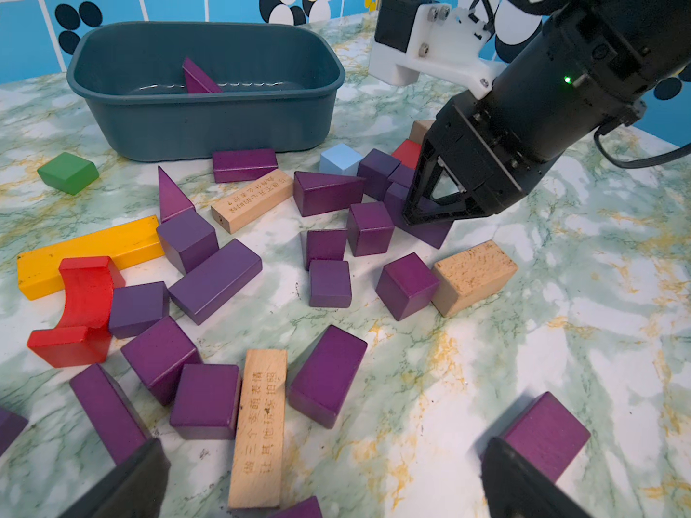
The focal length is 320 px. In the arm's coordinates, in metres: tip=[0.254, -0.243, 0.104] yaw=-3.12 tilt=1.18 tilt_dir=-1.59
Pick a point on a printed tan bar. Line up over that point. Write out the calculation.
Printed tan bar: at (260, 426)
Going straight down, the gripper lands at: (304, 493)
Offset right in the image: about -0.023 m
Offset up in the image: about 0.031 m
Image right, in the arm's axes = (cos(yaw), sin(yaw)) = (cos(-3.12), sin(-3.12)) = (-1.000, -0.022)
Image up, in the arm's axes = (-sin(yaw), cos(yaw)) = (0.022, -1.000)
Move = offset right * image right + offset up * image up = -0.023 * (-1.000, -0.022) + 0.031 * (0.022, -1.000) = (0.024, -0.030) m
Target = tip + move = (0.254, -0.243) + (0.024, -0.030) = (0.278, -0.273) m
Length of the move = sqrt(0.024^2 + (-0.030)^2) = 0.038 m
Already lined up (within 0.02 m)? 0.038 >= 0.02, so no
